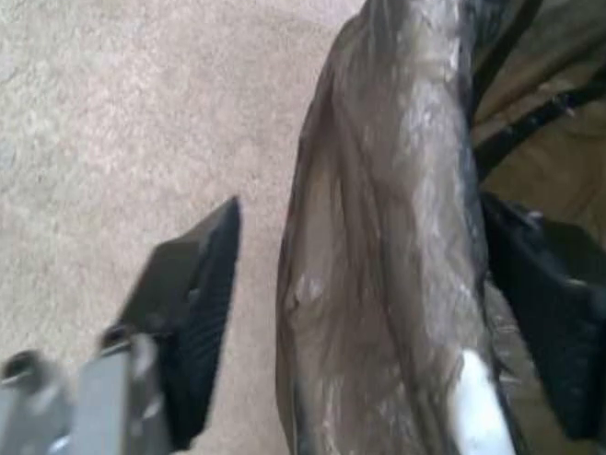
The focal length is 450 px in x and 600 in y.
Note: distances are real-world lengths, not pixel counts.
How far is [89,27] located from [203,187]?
0.12 meters

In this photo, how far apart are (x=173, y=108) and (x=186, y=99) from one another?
1.1 centimetres

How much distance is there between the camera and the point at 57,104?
31.4 cm

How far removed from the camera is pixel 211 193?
0.32 metres

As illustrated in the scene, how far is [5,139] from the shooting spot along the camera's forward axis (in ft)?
0.99

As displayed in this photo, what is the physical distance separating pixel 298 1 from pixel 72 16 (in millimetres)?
171

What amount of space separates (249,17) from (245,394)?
21.7cm

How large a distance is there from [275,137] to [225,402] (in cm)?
14.5

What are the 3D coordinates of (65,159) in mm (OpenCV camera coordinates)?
(-156, -34, 305)

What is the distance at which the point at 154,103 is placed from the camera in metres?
0.33

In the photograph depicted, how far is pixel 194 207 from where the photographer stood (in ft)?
1.04

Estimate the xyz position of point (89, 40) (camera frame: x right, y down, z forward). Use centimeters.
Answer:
(-15.3, -10.1, 33.0)

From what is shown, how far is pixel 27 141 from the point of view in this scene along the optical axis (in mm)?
303

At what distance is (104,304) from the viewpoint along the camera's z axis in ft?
0.95

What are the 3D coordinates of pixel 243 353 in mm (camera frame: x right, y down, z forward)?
(-38, 61, 298)

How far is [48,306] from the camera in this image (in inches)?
11.13

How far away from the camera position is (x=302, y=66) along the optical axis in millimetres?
363
